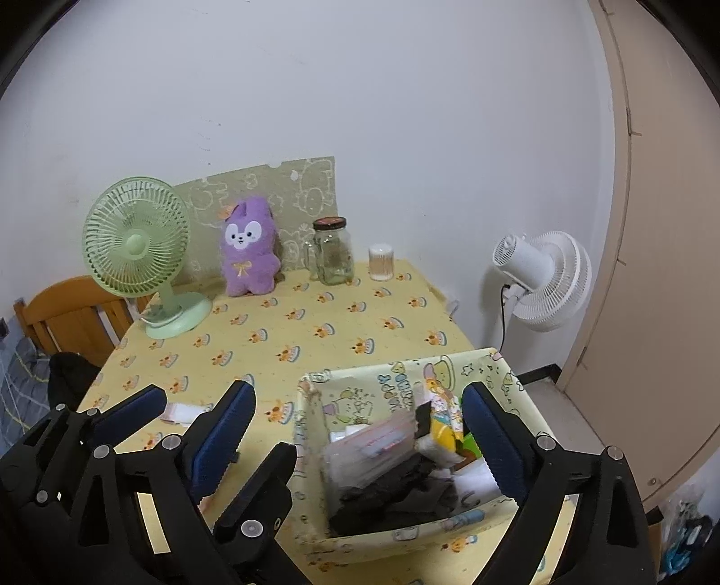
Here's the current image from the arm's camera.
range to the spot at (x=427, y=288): 57.2 cm
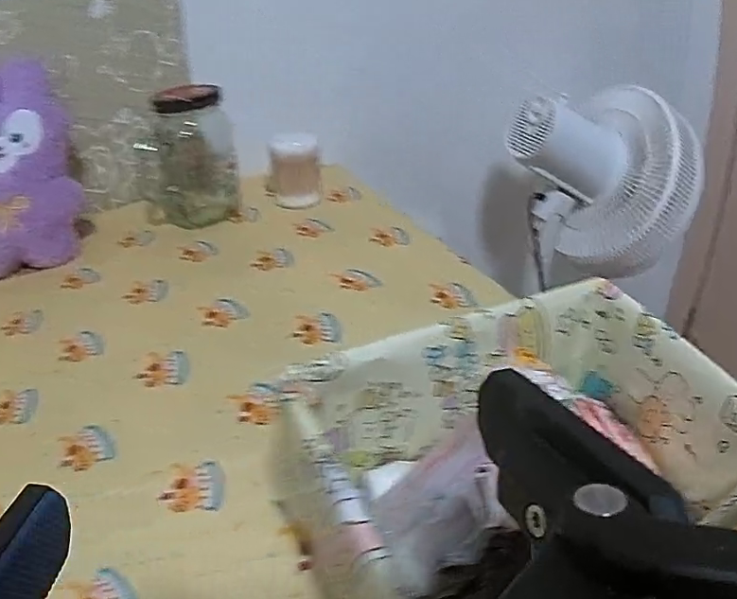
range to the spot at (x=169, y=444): 33.6 cm
